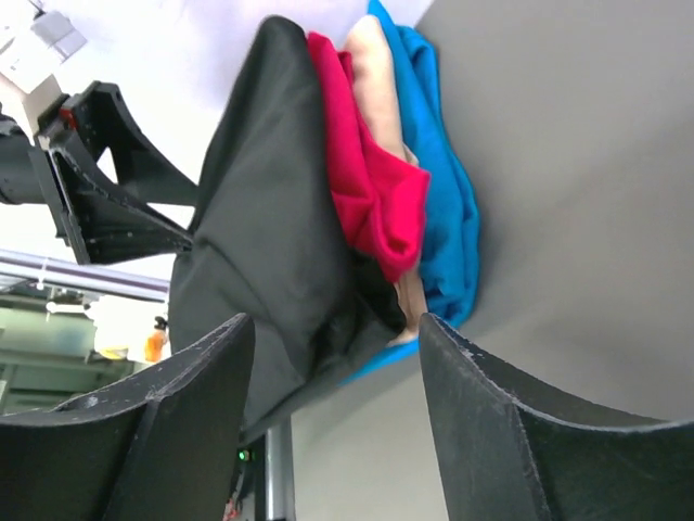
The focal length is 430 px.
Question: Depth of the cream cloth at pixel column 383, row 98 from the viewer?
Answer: Looks like 9.7 inches.

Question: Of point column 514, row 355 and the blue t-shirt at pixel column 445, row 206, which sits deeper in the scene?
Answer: Looks like the blue t-shirt at pixel column 445, row 206.

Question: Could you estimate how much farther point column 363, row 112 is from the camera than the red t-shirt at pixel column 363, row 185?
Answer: Point column 363, row 112 is farther by 1.6 inches.

